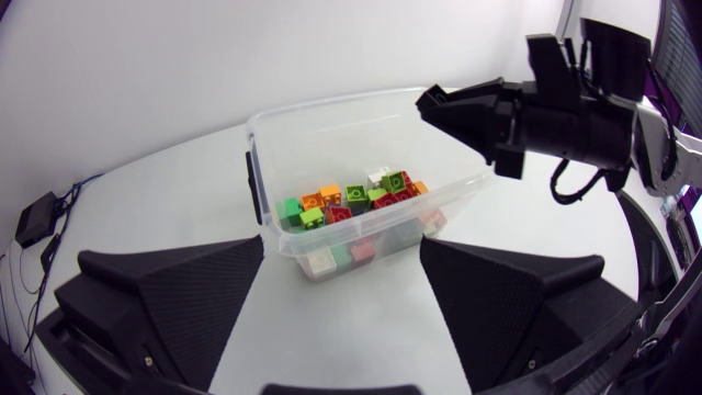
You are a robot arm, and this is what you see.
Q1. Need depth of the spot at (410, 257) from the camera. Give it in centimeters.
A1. 35.7

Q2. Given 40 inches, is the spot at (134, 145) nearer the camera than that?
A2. Yes

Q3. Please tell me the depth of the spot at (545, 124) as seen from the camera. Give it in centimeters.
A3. 14.1

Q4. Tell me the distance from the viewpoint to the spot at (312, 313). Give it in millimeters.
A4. 296

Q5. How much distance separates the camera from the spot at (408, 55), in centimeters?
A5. 63.9

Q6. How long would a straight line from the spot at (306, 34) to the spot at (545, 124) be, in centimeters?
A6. 50.4

